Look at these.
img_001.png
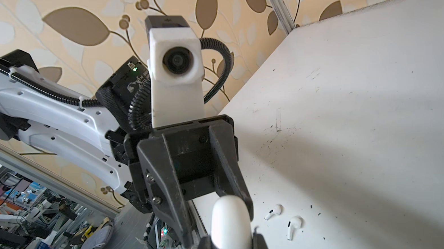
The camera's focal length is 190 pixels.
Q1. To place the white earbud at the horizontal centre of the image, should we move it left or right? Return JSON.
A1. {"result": "left"}

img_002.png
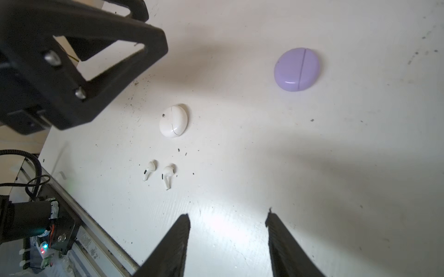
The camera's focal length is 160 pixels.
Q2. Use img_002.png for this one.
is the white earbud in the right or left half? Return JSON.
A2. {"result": "left"}

